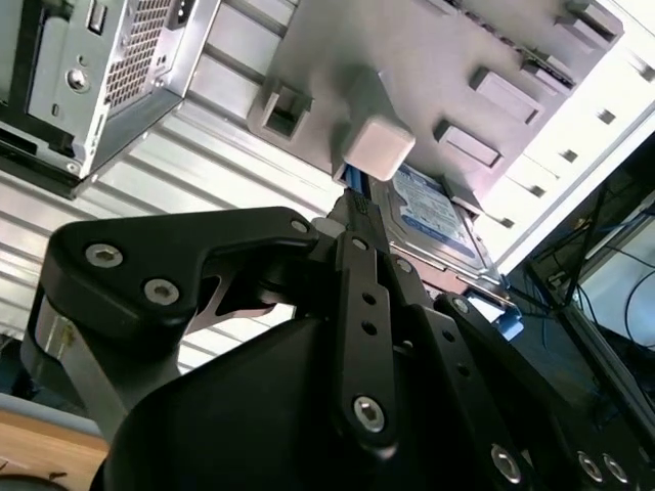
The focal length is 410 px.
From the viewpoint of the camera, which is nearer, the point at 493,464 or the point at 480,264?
the point at 493,464

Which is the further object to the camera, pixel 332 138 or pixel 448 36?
pixel 332 138

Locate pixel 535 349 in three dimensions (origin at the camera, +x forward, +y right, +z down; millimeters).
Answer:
(1640, 853, 437)

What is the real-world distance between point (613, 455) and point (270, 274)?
0.296 ft

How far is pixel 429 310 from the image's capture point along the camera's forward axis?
0.104 meters

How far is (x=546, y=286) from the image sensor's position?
47.41 inches

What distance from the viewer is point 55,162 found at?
0.599ft

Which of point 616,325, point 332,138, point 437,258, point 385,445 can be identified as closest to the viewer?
point 385,445

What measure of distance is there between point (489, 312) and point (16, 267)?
45.9 cm

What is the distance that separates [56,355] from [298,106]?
0.872ft

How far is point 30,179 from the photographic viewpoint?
183 mm

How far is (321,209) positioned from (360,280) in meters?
0.287

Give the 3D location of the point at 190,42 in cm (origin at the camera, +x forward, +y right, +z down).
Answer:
(29.5, -9.9, -14.7)

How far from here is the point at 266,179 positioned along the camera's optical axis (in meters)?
0.369

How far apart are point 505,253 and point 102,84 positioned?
37.8cm

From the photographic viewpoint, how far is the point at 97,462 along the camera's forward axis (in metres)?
0.850

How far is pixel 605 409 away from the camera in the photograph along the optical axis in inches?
72.61

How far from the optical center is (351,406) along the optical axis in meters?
0.066

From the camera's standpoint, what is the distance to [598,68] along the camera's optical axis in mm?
312

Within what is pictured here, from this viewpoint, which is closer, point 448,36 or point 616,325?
point 448,36

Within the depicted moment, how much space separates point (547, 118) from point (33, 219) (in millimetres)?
476

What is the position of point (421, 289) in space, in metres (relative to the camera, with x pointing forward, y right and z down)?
(0.121, 0.028, 0.014)

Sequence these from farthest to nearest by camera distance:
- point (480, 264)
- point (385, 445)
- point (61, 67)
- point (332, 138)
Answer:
point (332, 138), point (480, 264), point (61, 67), point (385, 445)
